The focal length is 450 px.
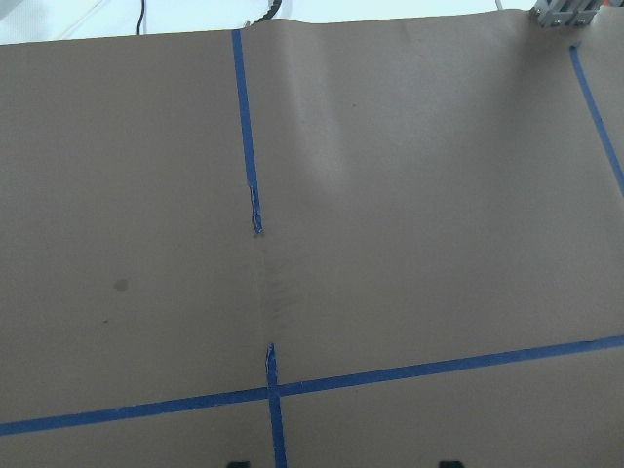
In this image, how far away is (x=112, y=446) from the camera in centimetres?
38.4

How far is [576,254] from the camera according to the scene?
1.520 feet

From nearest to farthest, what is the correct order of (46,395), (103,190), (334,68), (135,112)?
1. (46,395)
2. (103,190)
3. (135,112)
4. (334,68)

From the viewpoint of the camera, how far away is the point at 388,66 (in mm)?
524

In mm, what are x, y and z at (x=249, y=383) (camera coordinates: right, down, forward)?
(-57, 132, 407)

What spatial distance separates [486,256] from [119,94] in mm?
424

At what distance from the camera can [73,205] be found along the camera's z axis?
450 millimetres

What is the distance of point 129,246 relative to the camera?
0.440m

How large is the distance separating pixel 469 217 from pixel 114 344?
0.366 meters

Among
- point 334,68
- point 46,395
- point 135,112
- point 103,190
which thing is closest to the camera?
point 46,395

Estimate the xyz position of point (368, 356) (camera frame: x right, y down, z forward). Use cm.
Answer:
(5.1, 11.1, 42.0)

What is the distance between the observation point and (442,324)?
0.433m

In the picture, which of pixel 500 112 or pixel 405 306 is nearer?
pixel 405 306

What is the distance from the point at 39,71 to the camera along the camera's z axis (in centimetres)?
49.6

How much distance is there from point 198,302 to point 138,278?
62mm

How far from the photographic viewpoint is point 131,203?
0.454m

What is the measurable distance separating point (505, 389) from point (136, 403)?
332mm

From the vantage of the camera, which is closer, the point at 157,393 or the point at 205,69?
the point at 157,393

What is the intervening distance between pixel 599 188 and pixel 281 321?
1.209 feet

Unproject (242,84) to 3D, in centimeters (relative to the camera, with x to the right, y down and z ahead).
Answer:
(-7.8, -17.0, 50.6)

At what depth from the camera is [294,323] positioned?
1.397ft

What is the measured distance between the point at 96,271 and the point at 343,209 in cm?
24.8

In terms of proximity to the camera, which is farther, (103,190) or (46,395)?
(103,190)
